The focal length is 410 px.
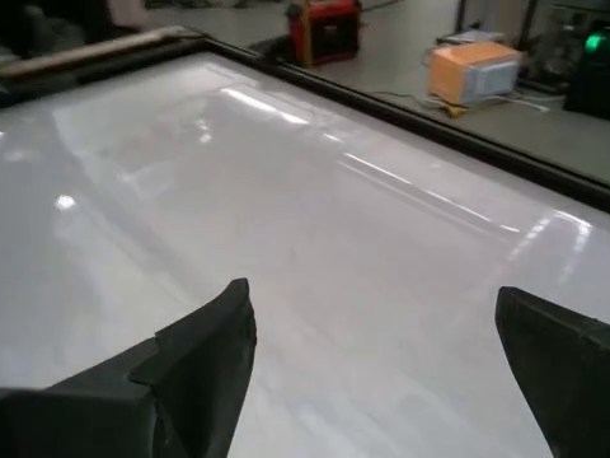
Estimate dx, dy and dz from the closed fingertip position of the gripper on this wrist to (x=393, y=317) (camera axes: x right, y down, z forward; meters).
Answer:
(0.038, 0.039, 0.160)

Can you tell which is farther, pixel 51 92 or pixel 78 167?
pixel 51 92

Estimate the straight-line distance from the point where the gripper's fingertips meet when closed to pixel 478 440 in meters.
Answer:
0.148

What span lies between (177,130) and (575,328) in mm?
492

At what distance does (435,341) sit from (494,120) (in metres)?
2.300

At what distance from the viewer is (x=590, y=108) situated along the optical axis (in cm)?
219.9

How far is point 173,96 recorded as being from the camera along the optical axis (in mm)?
583

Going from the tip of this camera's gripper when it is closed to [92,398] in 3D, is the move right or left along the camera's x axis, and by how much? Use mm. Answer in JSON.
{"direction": "left", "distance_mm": 45}

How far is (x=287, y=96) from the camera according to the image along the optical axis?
1.819ft

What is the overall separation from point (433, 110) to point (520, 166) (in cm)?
210.7

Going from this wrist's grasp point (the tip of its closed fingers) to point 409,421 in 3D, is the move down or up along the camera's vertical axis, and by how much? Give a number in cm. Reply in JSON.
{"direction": "down", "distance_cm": 8.3}

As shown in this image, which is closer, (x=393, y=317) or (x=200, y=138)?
(x=393, y=317)

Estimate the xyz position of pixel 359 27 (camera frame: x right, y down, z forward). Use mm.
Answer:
(400, -1469, 2994)

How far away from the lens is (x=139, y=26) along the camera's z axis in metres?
3.326

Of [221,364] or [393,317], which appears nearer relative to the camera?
[221,364]

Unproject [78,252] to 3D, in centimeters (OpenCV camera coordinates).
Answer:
(-18.1, 1.9, 34.8)

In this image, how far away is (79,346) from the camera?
0.904 feet

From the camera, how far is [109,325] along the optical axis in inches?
11.30

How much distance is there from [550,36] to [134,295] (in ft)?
9.774

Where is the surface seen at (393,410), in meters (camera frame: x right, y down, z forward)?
(0.048, 0.099, 0.220)

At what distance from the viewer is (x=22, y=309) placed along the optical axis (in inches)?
12.00

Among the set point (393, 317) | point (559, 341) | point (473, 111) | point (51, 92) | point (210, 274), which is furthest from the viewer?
point (473, 111)

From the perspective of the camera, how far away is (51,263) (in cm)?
33.9

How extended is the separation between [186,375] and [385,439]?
0.567ft

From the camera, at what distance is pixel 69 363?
10.47 inches

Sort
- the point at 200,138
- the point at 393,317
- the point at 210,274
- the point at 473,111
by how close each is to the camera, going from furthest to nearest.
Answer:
the point at 473,111, the point at 200,138, the point at 210,274, the point at 393,317

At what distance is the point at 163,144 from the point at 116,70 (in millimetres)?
252
